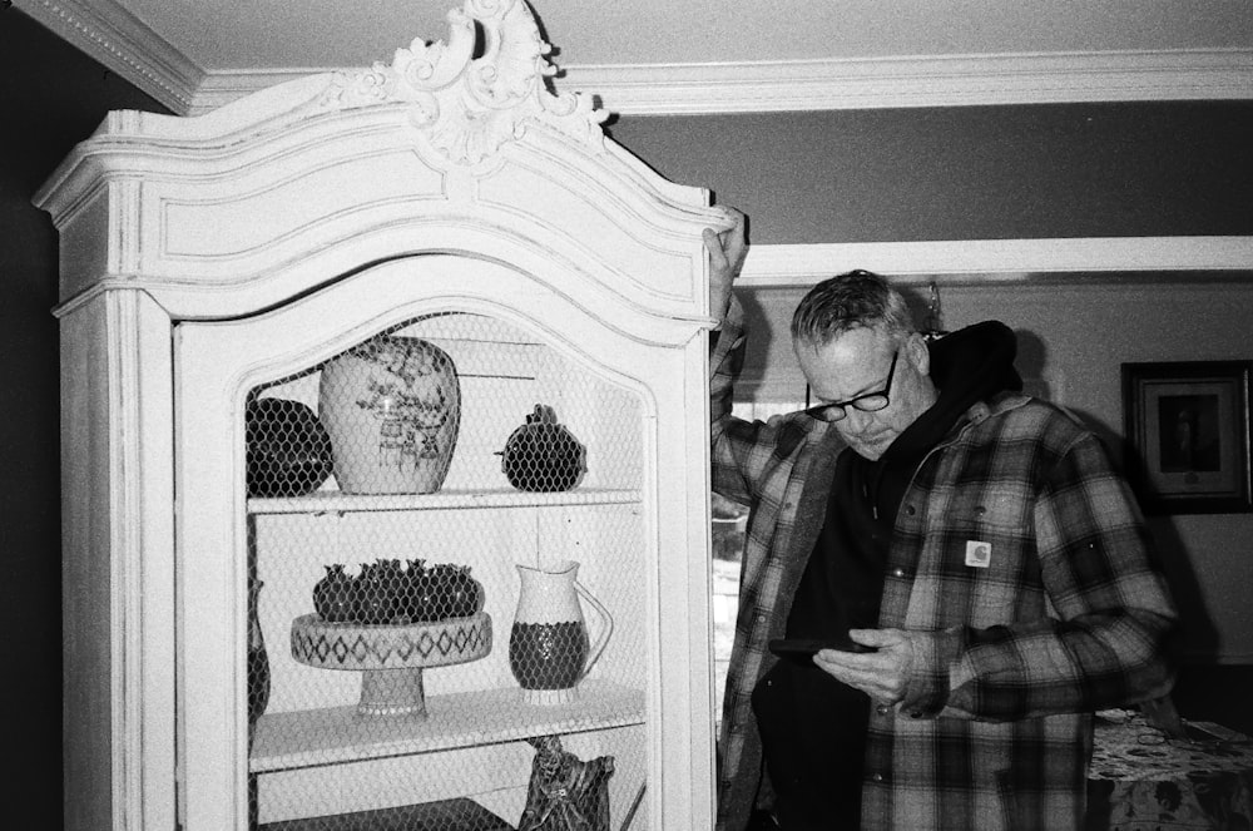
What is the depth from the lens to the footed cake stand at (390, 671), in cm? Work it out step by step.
Opposite edges: (290, 650), (492, 649)
Actual size across the view ≈ 29.8 cm
Apparent size = √((492 - 290)² + (650 - 649)²) = 202 px
Focal length ≈ 990 px
Depth = focal length · actual size / apparent size = 990 · 29.8 / 202 = 146.0 cm
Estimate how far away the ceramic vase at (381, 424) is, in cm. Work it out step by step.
Opposite edges: (389, 334), (389, 495)
Actual size across the view ≈ 23.5 cm
Apparent size = 495 - 334 = 161 px
Depth = focal length · actual size / apparent size = 990 · 23.5 / 161 = 144.5 cm
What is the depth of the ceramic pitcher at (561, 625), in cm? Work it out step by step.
Opposite edges: (562, 562), (561, 704)
Actual size across the view ≈ 22.4 cm
Apparent size = √((562 - 561)² + (704 - 562)²) = 142 px
Depth = focal length · actual size / apparent size = 990 · 22.4 / 142 = 156.2 cm
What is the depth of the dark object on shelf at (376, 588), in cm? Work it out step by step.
Opposite edges: (379, 559), (379, 625)
Actual size across the view ≈ 9.7 cm
Apparent size = 625 - 559 = 66 px
Depth = focal length · actual size / apparent size = 990 · 9.7 / 66 = 145.5 cm
